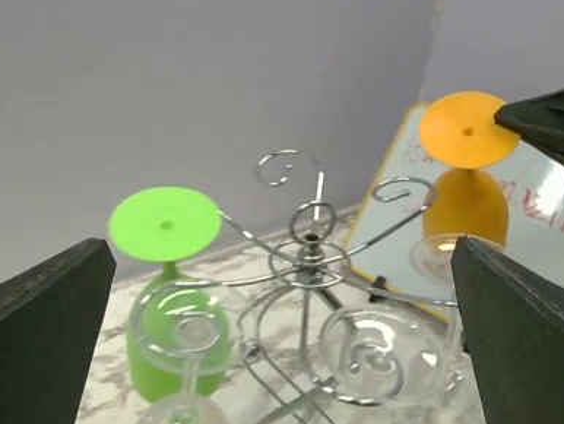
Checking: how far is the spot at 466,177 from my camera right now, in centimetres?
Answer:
It's roughly 46.0 cm from the lens.
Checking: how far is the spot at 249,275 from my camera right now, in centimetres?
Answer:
It's roughly 87.9 cm from the lens.
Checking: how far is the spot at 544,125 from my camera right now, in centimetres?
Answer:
It's roughly 39.3 cm from the lens.
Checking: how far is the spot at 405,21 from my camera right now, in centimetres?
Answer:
It's roughly 90.1 cm from the lens.
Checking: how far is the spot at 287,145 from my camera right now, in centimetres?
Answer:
It's roughly 90.3 cm from the lens.
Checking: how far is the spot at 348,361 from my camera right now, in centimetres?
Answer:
It's roughly 30.3 cm from the lens.
